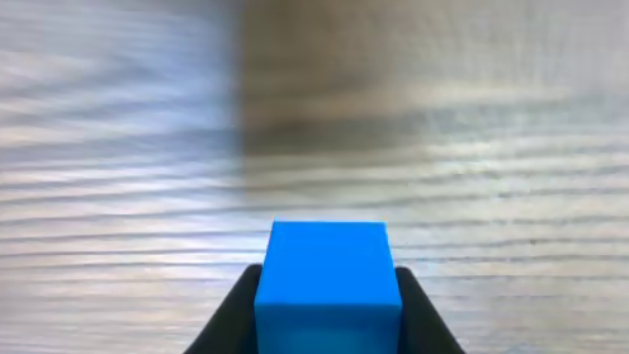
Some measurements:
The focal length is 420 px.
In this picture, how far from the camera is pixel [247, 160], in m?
~0.135 metres.
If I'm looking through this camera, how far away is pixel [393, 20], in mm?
~115 millimetres.
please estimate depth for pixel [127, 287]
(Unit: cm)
~16.1 centimetres.
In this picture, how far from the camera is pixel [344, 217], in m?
~0.143 metres.
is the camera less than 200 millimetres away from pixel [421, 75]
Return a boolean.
True
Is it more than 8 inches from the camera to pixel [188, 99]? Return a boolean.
False
